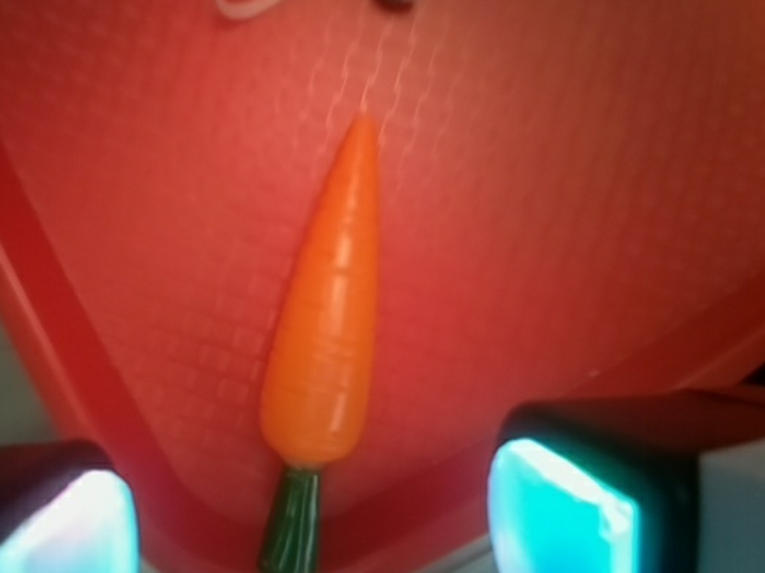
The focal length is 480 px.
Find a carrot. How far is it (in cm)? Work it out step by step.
Pixel: (318, 377)
Edges: (274, 340), (374, 355)
Size in the image = √((374 - 274)² + (355 - 340)²) = 101 px
True size ≈ 2.8 cm
Distance = focal length × true size / size in the image = 480 × 2.8 / 101 = 13.3 cm
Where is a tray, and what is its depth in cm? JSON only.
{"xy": [591, 114], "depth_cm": 14.8}
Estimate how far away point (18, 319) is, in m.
0.14
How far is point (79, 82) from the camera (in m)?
0.15
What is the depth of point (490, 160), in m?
0.15
